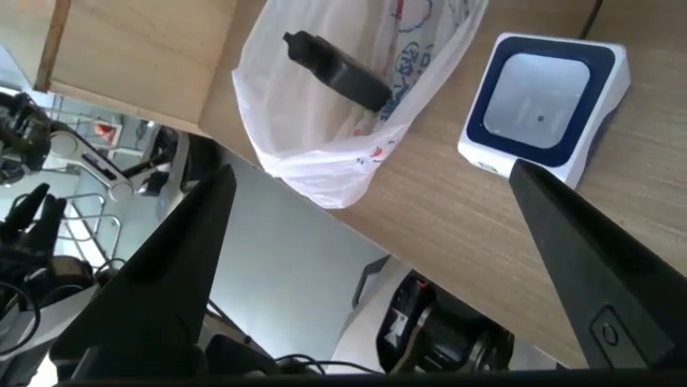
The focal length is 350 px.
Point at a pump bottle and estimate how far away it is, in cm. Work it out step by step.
Pixel: (344, 70)
Endpoints: (284, 34), (385, 102)
Apparent span = sqrt((385 - 284)^2 + (102 - 34)^2) = 122 px
Actual span: about 14.1 cm
Distance from the camera = focal length * actual span / apparent span = 350 * 14.1 / 122 = 40.5 cm
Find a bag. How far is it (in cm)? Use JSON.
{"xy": [321, 161], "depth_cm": 34.8}
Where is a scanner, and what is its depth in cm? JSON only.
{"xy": [542, 102], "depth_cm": 27.5}
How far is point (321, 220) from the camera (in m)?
1.48
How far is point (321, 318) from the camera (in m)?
1.40
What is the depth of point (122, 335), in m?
0.07
